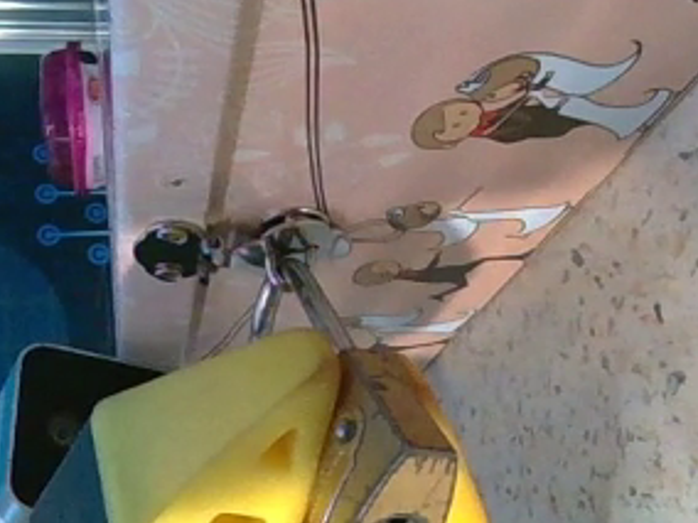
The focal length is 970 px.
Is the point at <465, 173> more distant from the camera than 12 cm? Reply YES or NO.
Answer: YES
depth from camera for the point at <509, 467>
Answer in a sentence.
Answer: From the viewpoint of this photo, the point at <509, 467> is 21.7 cm away.
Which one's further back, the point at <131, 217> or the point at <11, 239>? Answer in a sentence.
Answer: Measured from the camera, the farther of the point at <131, 217> and the point at <11, 239> is the point at <11, 239>.
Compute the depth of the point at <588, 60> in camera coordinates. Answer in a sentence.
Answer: The depth of the point at <588, 60> is 13.6 cm.
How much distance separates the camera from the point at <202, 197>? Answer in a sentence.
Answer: From the look of it, the point at <202, 197> is 15.1 cm from the camera.
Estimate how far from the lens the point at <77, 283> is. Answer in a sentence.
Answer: In this image, the depth of the point at <77, 283> is roughly 77.9 cm.
